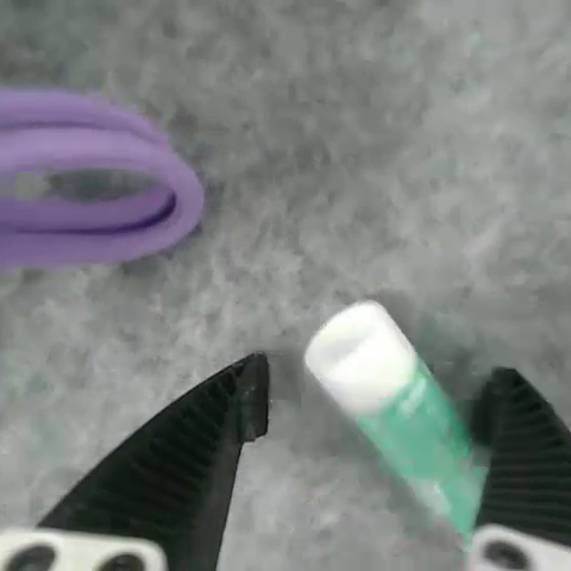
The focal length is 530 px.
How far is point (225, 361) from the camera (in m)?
0.121
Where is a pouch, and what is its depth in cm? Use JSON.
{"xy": [63, 246], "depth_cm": 10.0}
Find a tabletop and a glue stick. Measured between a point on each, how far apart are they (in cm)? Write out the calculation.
Tabletop: at (539, 156), depth ~ 11.0 cm
Glue stick: at (396, 399), depth ~ 10.5 cm
Gap in the image plane ~ 5.7 cm
Depth gap = 11.0 - 10.5 = 0.5 cm
Total distance = sqrt(gap in the image plane**2 + depth gap**2) = sqrt(5.7**2 + 0.5**2) = 5.7 cm
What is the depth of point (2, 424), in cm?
12.3
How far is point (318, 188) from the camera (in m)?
0.109
